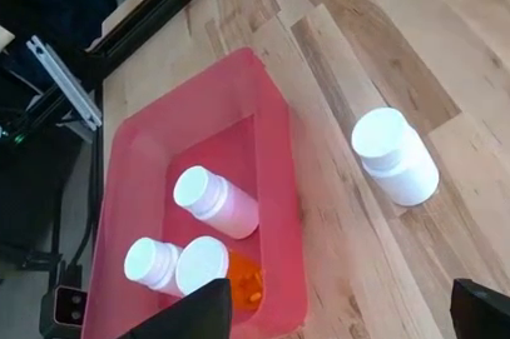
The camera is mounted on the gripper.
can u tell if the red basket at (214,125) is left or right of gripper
left
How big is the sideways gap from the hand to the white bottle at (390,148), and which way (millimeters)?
37mm to the right
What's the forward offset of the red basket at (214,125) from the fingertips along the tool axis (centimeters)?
35.5cm
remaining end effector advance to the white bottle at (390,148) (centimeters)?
14.6cm
